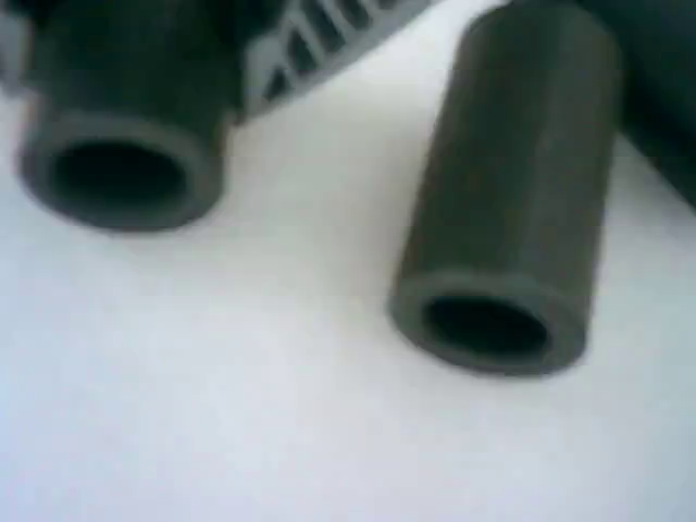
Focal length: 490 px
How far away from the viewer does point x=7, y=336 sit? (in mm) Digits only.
149
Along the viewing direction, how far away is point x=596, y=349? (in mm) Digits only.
145
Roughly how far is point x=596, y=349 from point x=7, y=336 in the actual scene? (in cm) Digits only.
17.7
